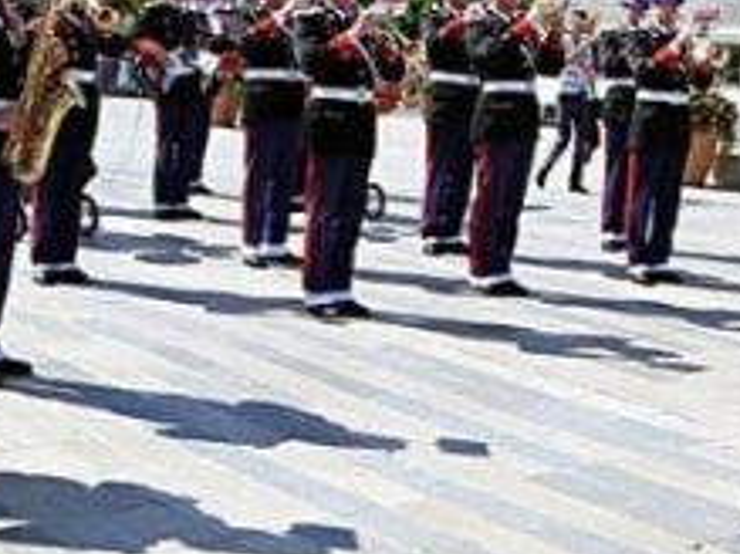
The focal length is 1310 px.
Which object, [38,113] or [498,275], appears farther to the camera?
[498,275]

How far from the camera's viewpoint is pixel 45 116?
6302 millimetres

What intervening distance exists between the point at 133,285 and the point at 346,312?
1.52 metres

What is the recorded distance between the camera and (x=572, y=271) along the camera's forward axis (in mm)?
9950

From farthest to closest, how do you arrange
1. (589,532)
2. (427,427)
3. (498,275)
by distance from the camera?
(498,275), (427,427), (589,532)

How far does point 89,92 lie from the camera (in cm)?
1005

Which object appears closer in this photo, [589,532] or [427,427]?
[589,532]

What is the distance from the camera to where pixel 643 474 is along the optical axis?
18.0 ft

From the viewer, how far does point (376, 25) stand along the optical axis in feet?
27.2

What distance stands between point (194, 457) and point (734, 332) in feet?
13.4

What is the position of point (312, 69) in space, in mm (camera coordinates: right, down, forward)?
(-368, -1283, 7984)

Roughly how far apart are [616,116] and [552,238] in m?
1.24

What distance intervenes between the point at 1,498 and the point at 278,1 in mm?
6139

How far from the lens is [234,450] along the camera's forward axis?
5.45 meters

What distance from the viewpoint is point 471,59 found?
8857 millimetres

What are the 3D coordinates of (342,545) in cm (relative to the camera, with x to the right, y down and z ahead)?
(-11, 90, 458)

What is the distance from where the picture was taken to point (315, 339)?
24.3 ft

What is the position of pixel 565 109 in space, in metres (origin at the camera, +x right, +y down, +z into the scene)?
(2.20, -1.95, 15.22)

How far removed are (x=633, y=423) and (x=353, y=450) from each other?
4.61 feet

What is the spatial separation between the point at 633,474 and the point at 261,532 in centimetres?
166

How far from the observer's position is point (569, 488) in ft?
17.4

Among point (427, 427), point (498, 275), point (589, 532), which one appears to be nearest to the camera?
point (589, 532)
